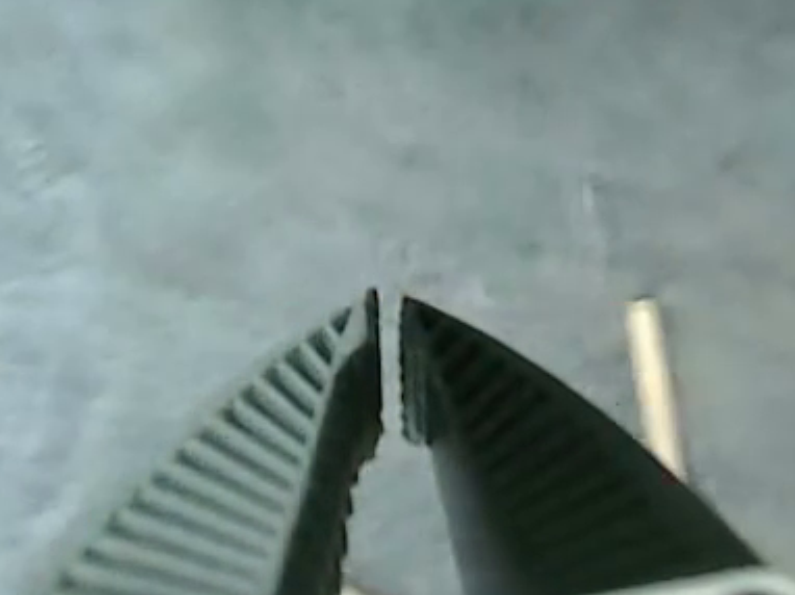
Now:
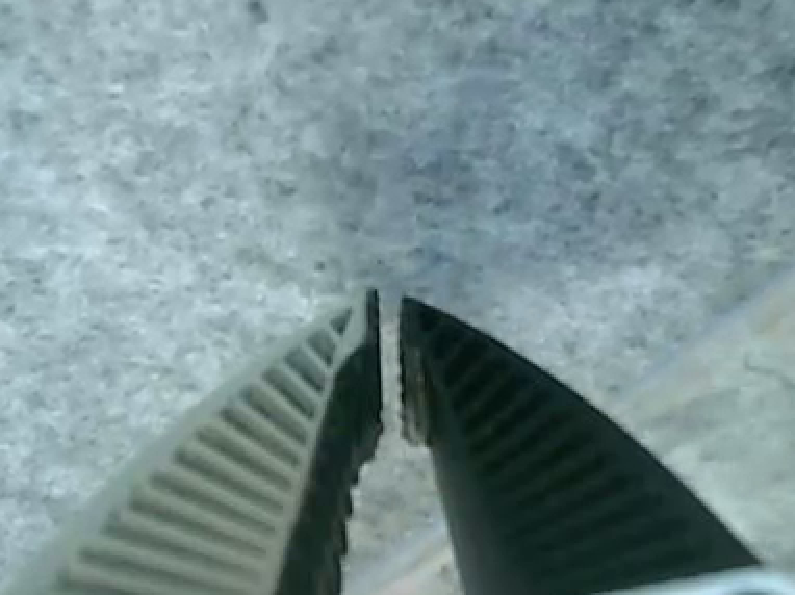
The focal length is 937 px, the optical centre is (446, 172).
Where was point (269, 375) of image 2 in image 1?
on the gripper
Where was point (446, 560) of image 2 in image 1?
hidden
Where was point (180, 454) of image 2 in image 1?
on the gripper
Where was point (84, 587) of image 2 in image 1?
on the gripper
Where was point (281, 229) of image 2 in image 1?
out of view
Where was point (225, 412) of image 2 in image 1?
on the gripper
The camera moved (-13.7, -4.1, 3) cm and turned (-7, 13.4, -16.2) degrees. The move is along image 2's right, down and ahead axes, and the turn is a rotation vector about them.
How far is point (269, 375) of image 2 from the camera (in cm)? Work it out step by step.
In image 1: it moves with the camera, so can't triangulate
Estimated depth ~ 10.5 cm
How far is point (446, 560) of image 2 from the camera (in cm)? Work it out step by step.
In image 1: hidden, so can't triangulate
Estimated depth ~ 16.3 cm
